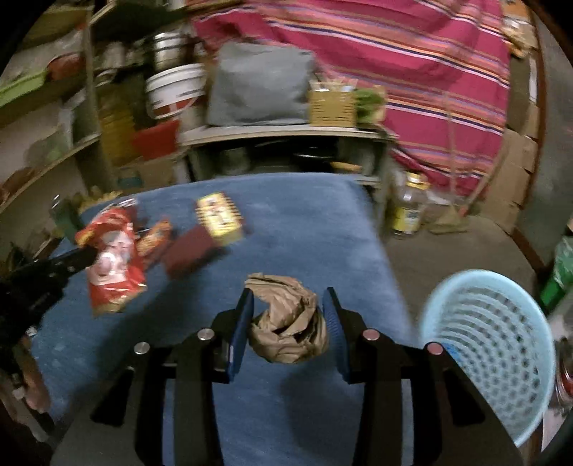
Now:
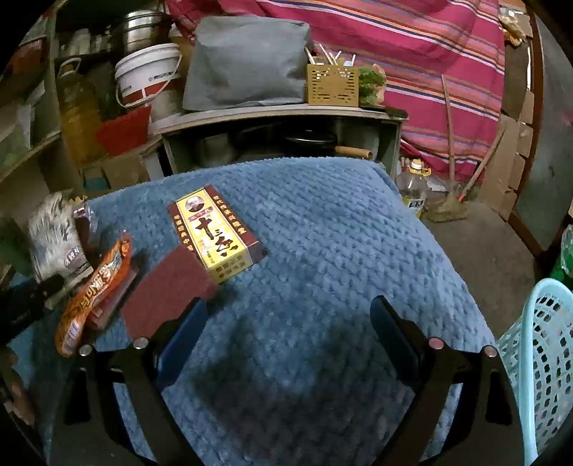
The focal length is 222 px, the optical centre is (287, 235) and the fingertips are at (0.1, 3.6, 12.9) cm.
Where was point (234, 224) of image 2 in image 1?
[235, 214]
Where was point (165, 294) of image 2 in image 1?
[186, 250]
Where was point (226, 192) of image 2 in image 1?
[233, 195]
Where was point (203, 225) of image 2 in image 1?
[215, 214]
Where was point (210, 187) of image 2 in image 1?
[223, 191]
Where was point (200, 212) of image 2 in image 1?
[214, 206]
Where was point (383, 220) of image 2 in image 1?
[333, 217]
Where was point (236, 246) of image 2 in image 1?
[233, 225]
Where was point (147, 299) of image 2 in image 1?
[176, 253]
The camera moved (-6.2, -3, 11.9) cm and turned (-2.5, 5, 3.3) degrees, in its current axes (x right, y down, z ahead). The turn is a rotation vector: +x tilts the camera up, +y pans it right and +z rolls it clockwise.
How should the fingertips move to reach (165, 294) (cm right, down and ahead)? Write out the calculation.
Match in image 1: (186, 250)
Lens distortion: too large to triangulate
Depth ≈ 13.7 cm
Right of the camera ≈ -8.8 cm
Down from the camera ≈ 4.2 cm
From the fingertips = (right, down, depth) - fingertips = (-8.8, 4.2, 13.7) - (0.1, 3.6, 12.9) = (-8.9, 0.6, 0.8) cm
Between the fingers? no
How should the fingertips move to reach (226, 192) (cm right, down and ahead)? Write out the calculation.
Match in image 1: (233, 195)
Lens distortion: small
Corrected for the turn = (233, 195) rotated by (2.5, -5, -3.3) degrees = (209, 188)
Shift in x = 209 - 226 = -17 px
Pixels from centre = 209 - 287 = -78 px
Depth = (focal length * move right - pixels from centre * move ahead) / shift = (222 * (-6.2) - (-78) * 11.9) / (-17) = (-1376.4 - (-928.2)) / (-17) = -448.2 / (-17) = 26.4 cm
Right of the camera ≈ -7.5 cm
Down from the camera ≈ -5.4 cm
From the fingertips = (right, down, depth) - fingertips = (-7.5, -5.4, 26.4) - (0.1, 3.6, 12.9) = (-7.6, -9.0, 13.5) cm
Between the fingers? no
